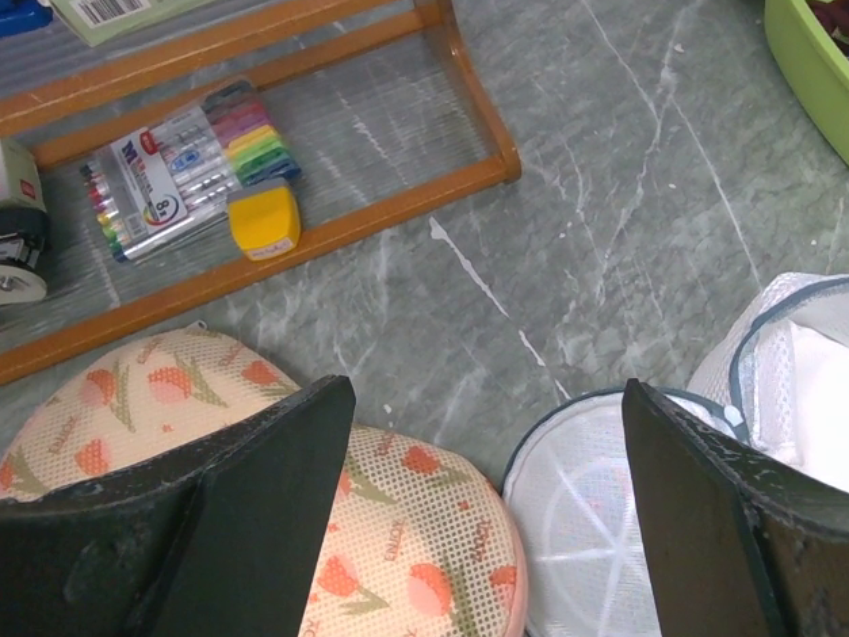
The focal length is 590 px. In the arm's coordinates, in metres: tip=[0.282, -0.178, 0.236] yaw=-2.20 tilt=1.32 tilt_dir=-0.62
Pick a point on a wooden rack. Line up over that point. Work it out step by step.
Wooden rack: pixel (251, 33)
Spot straight below the gripper: (519, 499)
Error right in the image ≈ -0.134 m
Error up in the image ≈ 0.214 m
Image right, in the arm's axes = (cos(yaw), sin(yaw)) = (cos(-2.20), sin(-2.20)) = (-0.589, -0.808)
Image up, in the arm's axes = (-sin(yaw), cos(yaw)) = (0.808, -0.589)
Move = error right × image right + error up × image up = -0.134 × (-0.589, -0.808) + 0.214 × (0.808, -0.589) = (0.252, -0.018) m
Target = tip + move = (0.282, -0.178) + (0.252, -0.018) = (0.534, -0.196) m
Distance to move = √(0.252² + (-0.018)²) = 0.253 m
Lined up before the move (within 0.02 m)? 0.253 ≥ 0.02, so no
